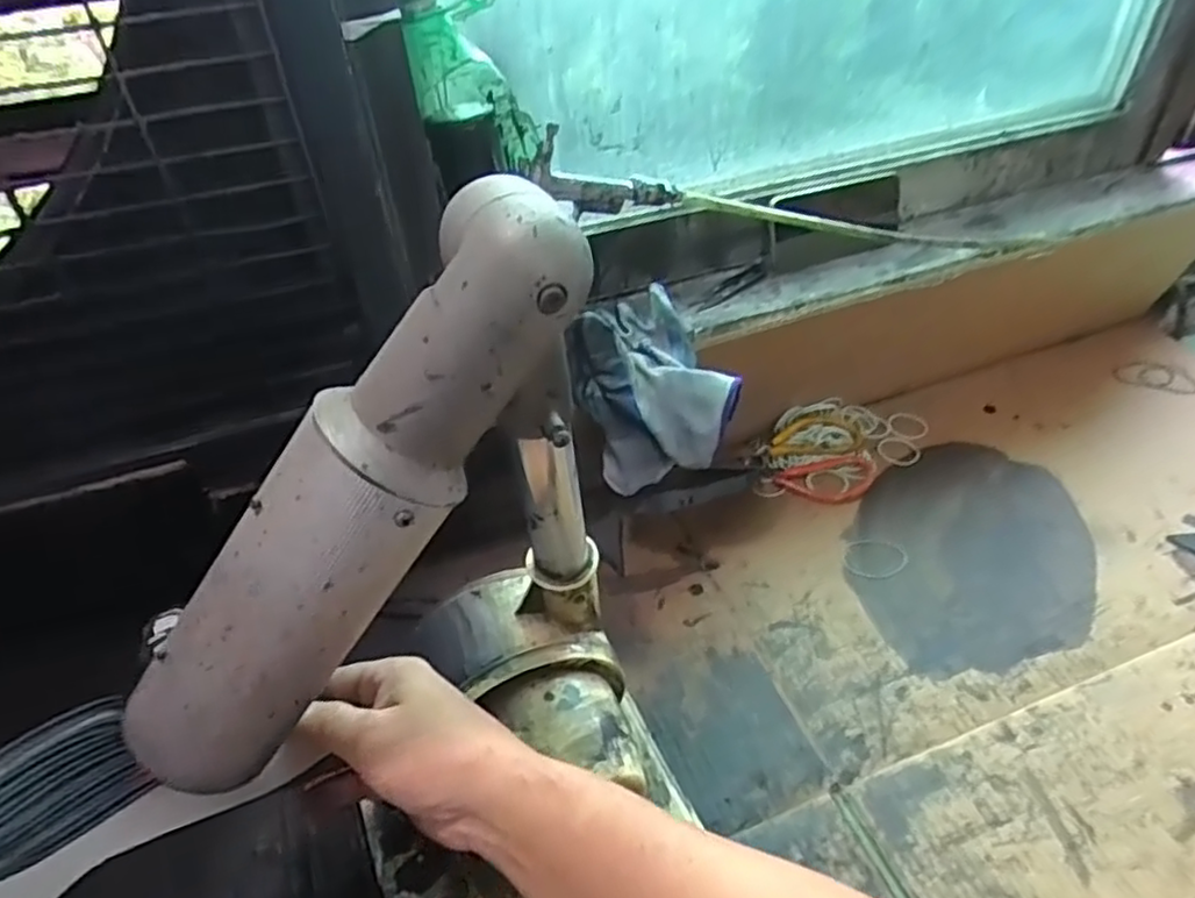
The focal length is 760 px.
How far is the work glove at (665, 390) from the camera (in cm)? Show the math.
Endpoints: (625, 301), (687, 469)
Physical size ≈ 15.6 cm
Size in pixels = √((687 - 625)² + (469 - 301)²) = 179 px
Distance from the camera = focal length × physical size / size in pixels = 760 × 15.6 / 179 = 66.2 cm
